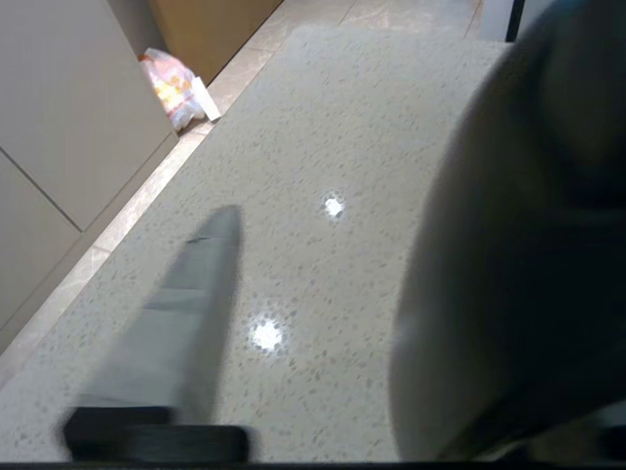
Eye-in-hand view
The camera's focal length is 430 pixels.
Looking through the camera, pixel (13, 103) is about 1.125 m away.
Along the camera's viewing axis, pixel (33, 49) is 1.140 m out.
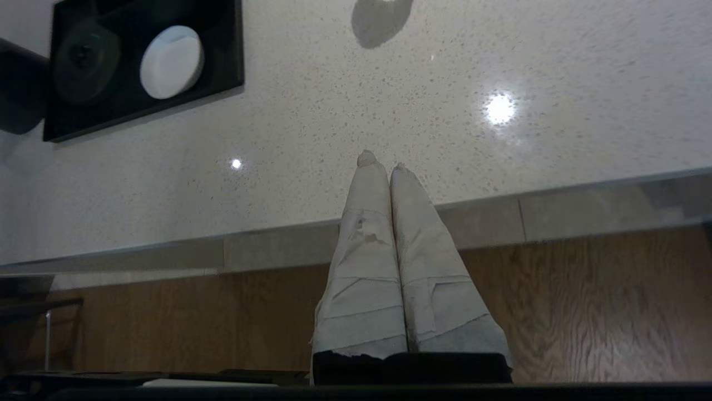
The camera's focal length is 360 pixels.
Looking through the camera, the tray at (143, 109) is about 0.476 m away.
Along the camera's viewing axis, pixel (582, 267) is 0.997 m out.
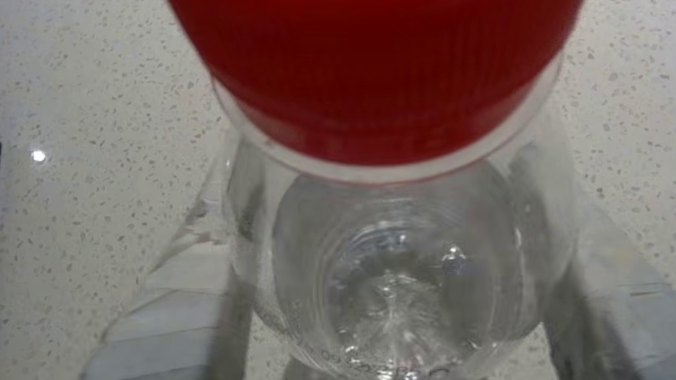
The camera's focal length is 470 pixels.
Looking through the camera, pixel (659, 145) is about 0.233 m away.
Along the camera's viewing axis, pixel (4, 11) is 0.342 m out.
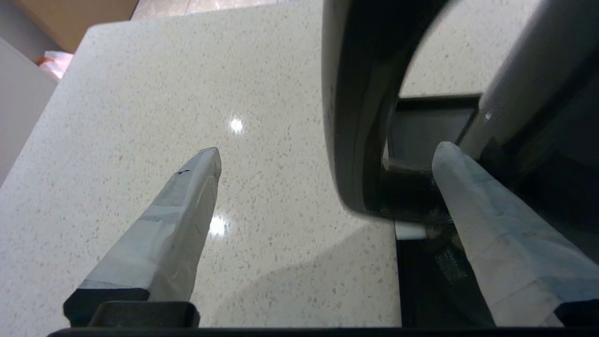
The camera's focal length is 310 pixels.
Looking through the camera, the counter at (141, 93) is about 0.380 m away.
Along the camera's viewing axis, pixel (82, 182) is 0.332 m out.
